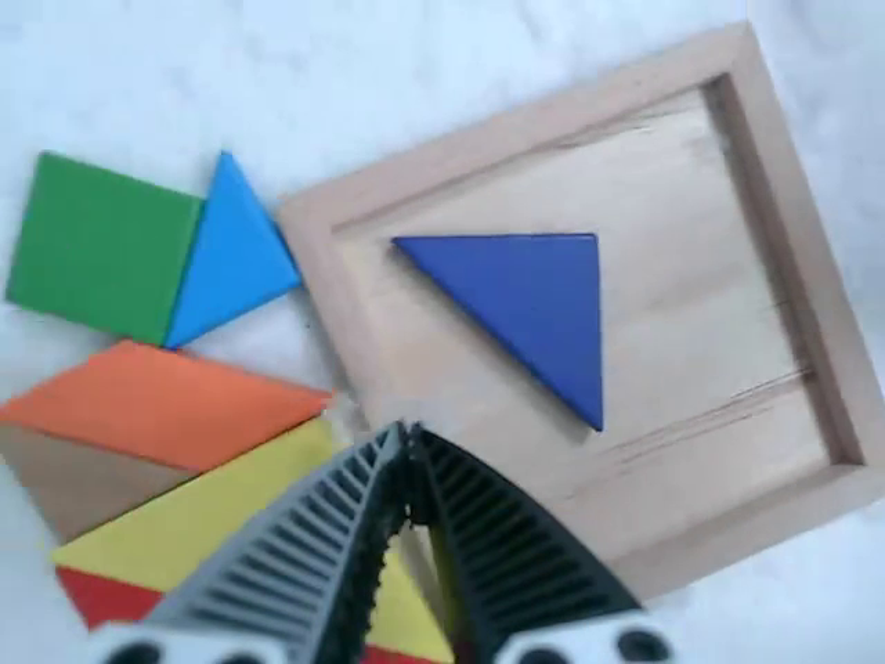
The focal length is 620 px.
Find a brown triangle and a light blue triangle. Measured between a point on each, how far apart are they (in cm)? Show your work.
Brown triangle: at (69, 477), depth: about 14.3 cm
Light blue triangle: at (235, 256), depth: about 14.1 cm
Offset across the image: about 6.3 cm
Depth offset = 14.3 - 14.1 = 0.2 cm
Straight-line distance = sqrt(offset across the image^2 + depth offset^2) = sqrt(6.3^2 + 0.2^2) = 6.3 cm
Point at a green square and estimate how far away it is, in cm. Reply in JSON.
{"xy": [98, 242], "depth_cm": 13.9}
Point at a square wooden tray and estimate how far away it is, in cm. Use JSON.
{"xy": [526, 132], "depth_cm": 15.2}
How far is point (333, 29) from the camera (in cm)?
15.0
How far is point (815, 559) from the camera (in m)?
0.163
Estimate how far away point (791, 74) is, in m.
0.159
